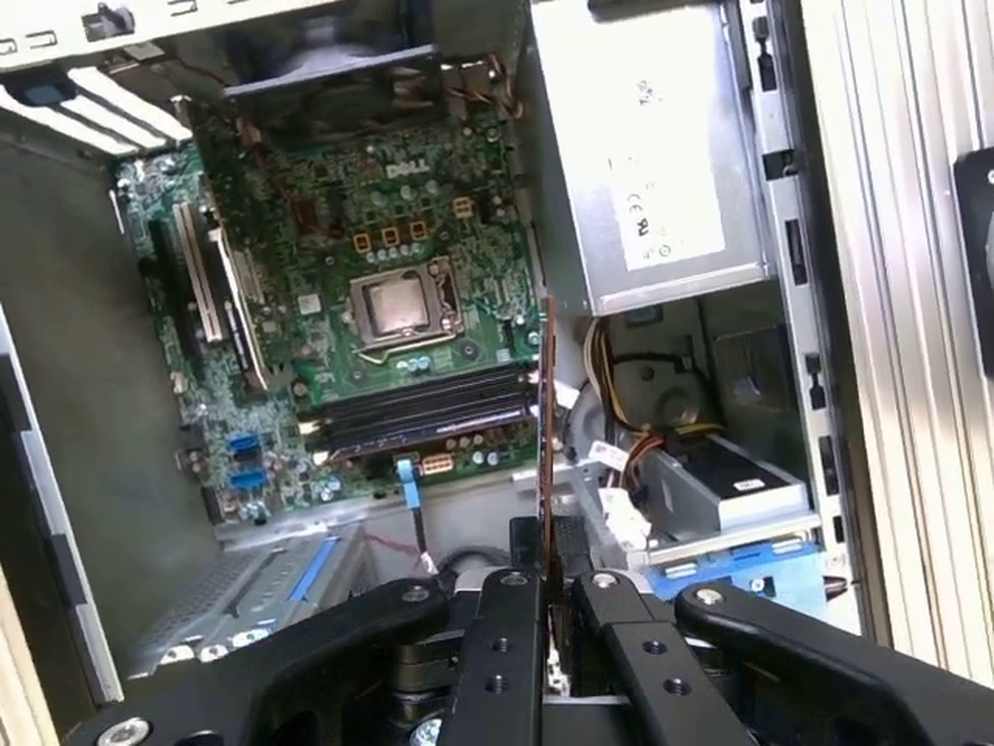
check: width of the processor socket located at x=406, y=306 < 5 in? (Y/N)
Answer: Y
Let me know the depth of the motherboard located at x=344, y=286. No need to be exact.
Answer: 16 in
